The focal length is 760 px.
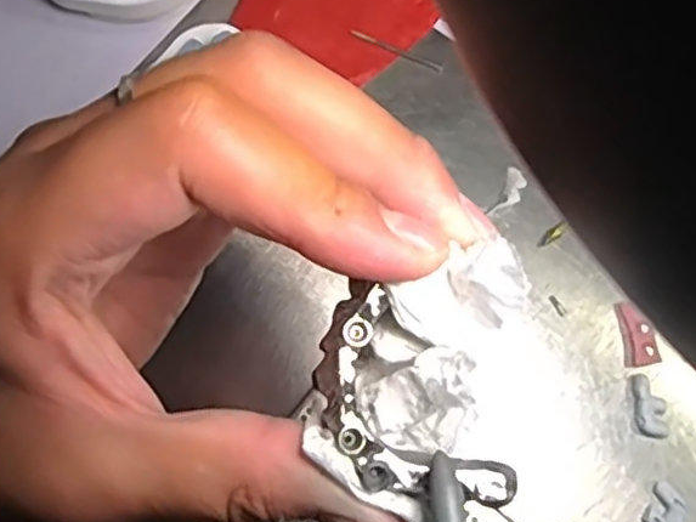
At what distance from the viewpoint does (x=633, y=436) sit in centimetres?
28.8

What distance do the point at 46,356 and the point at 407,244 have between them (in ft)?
0.240

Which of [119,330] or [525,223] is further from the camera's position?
[525,223]

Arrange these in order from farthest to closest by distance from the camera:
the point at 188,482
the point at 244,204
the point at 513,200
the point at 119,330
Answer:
the point at 513,200
the point at 119,330
the point at 188,482
the point at 244,204

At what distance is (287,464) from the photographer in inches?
5.66

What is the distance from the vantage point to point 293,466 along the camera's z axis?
5.65 inches

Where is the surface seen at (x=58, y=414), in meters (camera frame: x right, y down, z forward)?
(-0.057, 0.030, 0.151)

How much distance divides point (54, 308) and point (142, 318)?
6.4 centimetres

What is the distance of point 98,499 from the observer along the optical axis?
6.04 inches

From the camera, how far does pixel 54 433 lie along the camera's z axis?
152 millimetres

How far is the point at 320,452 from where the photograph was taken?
0.141 meters

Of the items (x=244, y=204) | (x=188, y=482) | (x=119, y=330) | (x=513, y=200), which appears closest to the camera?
(x=244, y=204)

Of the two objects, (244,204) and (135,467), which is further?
(135,467)

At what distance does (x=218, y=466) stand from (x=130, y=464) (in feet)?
0.061

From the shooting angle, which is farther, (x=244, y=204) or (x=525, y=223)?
(x=525, y=223)

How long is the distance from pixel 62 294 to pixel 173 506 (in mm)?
48

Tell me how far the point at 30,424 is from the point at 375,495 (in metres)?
0.070

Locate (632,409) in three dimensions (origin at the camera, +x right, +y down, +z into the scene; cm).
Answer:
(10.8, 5.6, 29.2)

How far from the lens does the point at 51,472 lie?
0.153 meters

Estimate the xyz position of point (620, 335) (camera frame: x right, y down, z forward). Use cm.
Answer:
(10.6, 2.9, 29.7)

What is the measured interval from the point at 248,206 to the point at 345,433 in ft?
0.153

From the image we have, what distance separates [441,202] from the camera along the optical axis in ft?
0.462

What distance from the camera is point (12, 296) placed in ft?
0.447
